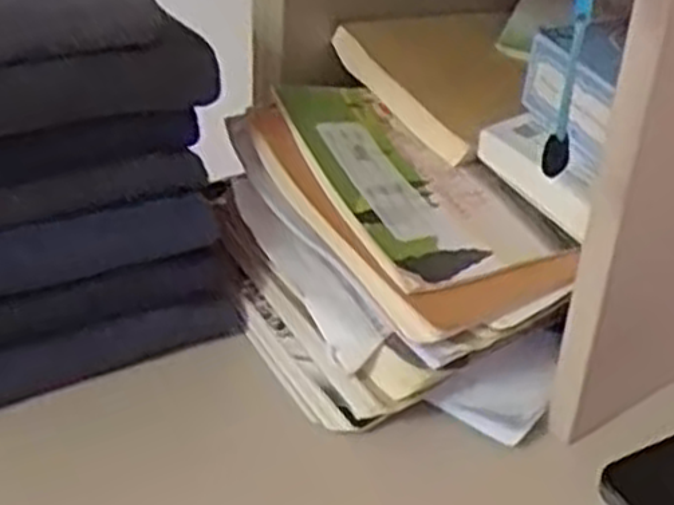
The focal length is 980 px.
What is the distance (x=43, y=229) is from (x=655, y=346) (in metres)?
0.39

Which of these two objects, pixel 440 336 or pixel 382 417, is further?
pixel 382 417

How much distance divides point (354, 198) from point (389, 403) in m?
0.11

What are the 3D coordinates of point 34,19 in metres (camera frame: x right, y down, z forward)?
(-0.138, -0.107, 0.457)

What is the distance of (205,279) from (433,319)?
0.13 meters

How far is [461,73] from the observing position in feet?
2.18

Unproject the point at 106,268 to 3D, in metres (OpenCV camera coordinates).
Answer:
(-0.119, 0.008, 0.516)

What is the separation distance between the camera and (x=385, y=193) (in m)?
0.53

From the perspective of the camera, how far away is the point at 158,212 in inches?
20.39

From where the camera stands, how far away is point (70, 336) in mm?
516

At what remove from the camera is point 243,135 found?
57.5cm

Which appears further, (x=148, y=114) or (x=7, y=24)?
(x=148, y=114)

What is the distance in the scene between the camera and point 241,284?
0.56 m

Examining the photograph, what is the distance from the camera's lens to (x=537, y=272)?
0.50 m

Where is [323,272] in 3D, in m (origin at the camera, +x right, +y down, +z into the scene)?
(-0.007, 0.011, 0.545)

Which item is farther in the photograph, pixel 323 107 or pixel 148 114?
pixel 323 107

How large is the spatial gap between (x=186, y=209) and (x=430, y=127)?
0.706 feet

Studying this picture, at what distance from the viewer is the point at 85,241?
1.655ft

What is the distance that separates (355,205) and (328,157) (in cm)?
5.0

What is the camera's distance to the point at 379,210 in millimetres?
513

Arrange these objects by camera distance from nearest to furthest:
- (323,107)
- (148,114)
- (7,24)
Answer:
(7,24) → (148,114) → (323,107)

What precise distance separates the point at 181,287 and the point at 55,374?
3.07 inches

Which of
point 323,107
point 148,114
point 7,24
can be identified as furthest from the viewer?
point 323,107
